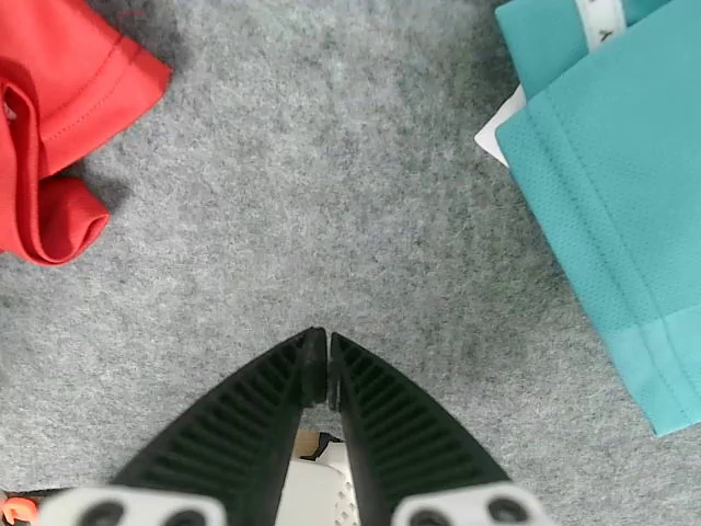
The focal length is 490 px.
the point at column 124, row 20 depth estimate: 16.7 centimeters
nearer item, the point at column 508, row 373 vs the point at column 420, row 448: the point at column 420, row 448
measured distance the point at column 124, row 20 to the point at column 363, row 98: 8.4 centimeters
